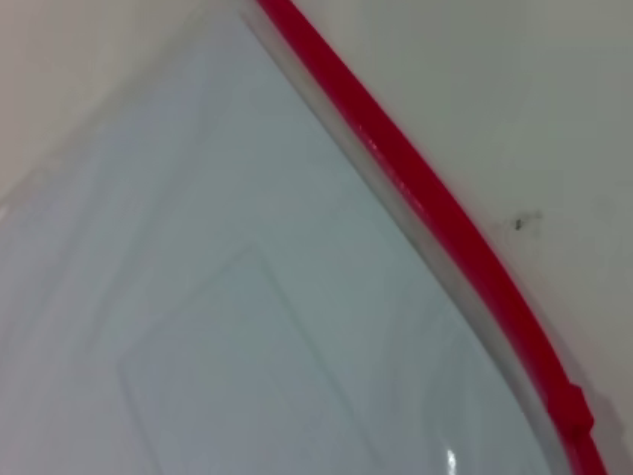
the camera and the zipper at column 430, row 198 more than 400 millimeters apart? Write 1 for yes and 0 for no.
0

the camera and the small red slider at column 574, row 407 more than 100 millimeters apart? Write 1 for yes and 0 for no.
1

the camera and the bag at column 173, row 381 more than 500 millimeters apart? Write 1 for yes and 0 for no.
0

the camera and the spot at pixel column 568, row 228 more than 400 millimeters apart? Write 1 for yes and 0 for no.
0

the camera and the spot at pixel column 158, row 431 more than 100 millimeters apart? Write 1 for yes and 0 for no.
1

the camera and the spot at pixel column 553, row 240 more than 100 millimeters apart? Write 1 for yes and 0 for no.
1

